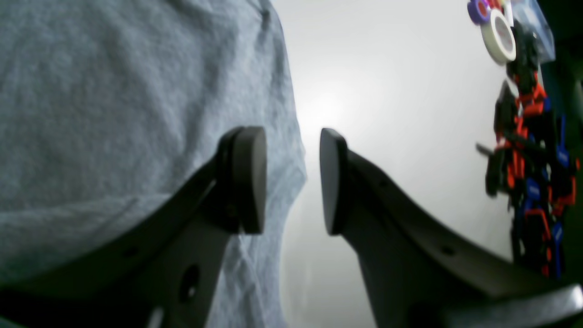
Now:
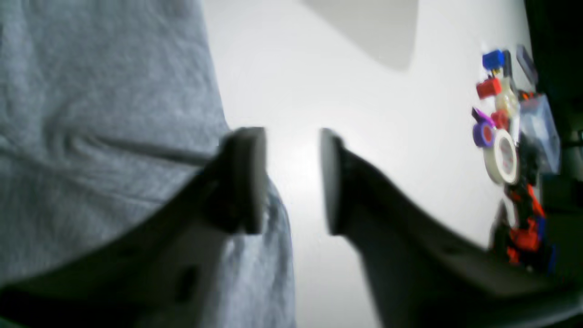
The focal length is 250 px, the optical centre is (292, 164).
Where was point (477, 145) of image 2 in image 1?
[476, 24]
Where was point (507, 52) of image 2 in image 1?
out of view
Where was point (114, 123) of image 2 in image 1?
out of view
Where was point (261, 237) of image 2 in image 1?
[254, 30]
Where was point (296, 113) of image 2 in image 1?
out of view
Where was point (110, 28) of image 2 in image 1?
out of view
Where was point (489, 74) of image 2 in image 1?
out of view
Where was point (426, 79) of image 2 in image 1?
out of view
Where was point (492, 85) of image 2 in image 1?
out of view
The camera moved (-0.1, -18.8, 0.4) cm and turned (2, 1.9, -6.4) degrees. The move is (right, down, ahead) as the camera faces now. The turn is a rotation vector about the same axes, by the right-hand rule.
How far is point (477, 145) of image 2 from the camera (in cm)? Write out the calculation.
Match in image 1: (476, 24)
Lens distortion: small
With the camera's turn undone = (476, 24) rotated by (-2, -1.9, 6.4) degrees = (474, 58)
Disparity in y = 58 − 145 = -87 px
Pixels from centre = 58 − 164 = -106 px
Depth = (focal length × move down − pixels from centre × move ahead) / disparity = (250 × (-18.8) − (-106) × 0.4) / (-87) = (-4700 − (-42.4)) / (-87) = -4657.6 / (-87) = 53.5 cm
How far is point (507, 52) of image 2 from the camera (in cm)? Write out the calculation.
Match in image 1: out of view, so can't triangulate
Depth by eye ≈ 69.1 cm
